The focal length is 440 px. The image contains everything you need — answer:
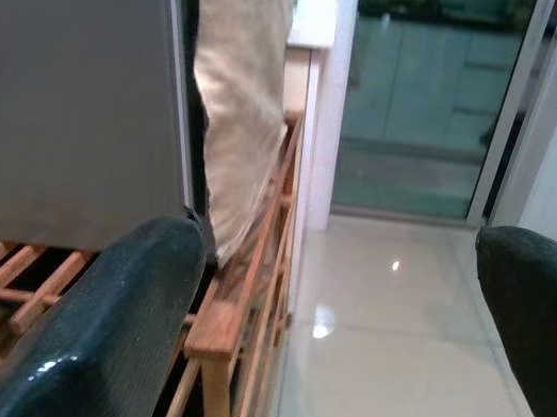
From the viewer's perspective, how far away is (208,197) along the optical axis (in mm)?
383

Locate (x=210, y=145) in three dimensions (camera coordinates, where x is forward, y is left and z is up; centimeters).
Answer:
(34.3, 5.3, 5.0)

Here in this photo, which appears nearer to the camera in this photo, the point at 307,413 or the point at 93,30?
the point at 93,30

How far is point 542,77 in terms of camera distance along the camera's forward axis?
1.255 meters

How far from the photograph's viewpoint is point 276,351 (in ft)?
3.500

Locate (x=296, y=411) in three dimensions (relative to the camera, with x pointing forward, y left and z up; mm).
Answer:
(955, -40, -439)

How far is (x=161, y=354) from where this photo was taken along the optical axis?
7.5 cm

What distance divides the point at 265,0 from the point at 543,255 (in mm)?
352

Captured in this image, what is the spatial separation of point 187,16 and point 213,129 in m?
0.083

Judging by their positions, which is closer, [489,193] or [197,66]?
[197,66]

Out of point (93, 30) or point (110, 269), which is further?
point (93, 30)

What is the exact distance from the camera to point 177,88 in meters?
0.343

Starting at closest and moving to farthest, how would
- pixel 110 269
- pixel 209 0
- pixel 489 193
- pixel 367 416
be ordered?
pixel 110 269
pixel 209 0
pixel 367 416
pixel 489 193

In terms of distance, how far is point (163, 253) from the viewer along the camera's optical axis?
8.0 cm

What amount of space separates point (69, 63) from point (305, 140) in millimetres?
570

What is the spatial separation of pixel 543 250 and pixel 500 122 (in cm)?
146.7

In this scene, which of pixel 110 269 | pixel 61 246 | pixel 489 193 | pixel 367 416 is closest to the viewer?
pixel 110 269

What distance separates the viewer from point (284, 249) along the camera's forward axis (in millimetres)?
834

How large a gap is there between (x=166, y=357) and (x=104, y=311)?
0.019 meters

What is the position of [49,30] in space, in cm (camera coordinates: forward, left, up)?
(33.0, 17.1, 13.4)

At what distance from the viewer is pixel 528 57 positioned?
1.251 metres

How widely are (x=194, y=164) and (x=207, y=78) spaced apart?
8.7 centimetres

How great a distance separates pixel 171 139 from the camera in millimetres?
369
